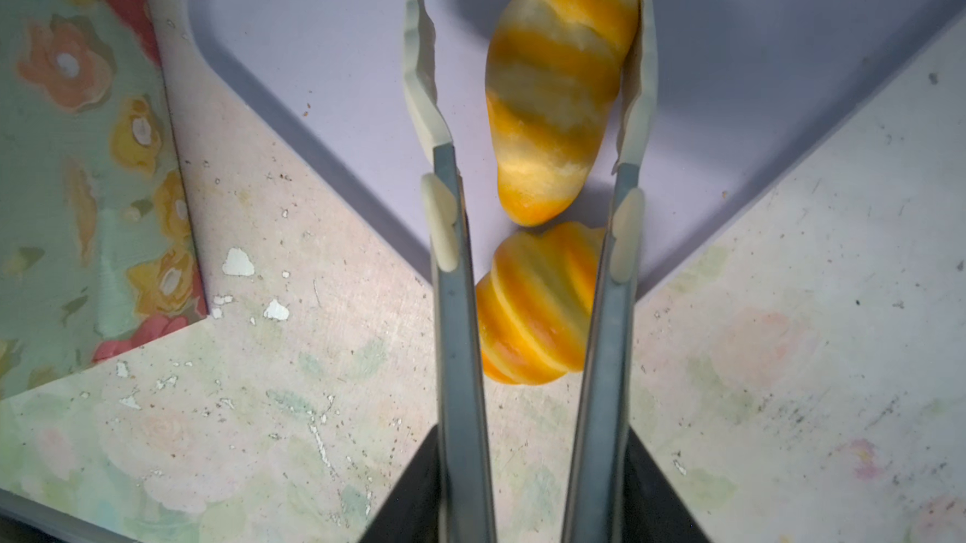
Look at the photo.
How much do the fingers need to go left or right to get in line with the lavender tray seen at (x=309, y=1)? A rough figure will do.

11 cm to the left

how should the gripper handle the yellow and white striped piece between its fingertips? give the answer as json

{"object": "yellow and white striped piece", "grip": "gentle, from both sides", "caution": "avoid squeezing hard in case it's soft"}

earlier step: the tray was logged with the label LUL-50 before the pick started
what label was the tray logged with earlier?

LUL-50

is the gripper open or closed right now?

open

State the up/down offset of the lavender tray seen at (x=309, y=1) from the gripper's pointing line in the gripper frame. A rough figure will do.

10 cm up

How much further along its pointing direction must the tool tip go to reach the level of the lavender tray seen at (x=309, y=1)? A rough figure will do.

Roughly 15 cm

fingertips—the striped roll seen at (x=559, y=70) distance? A rough figure will do.

Roughly 11 cm

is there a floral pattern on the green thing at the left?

yes, it has flowers on it

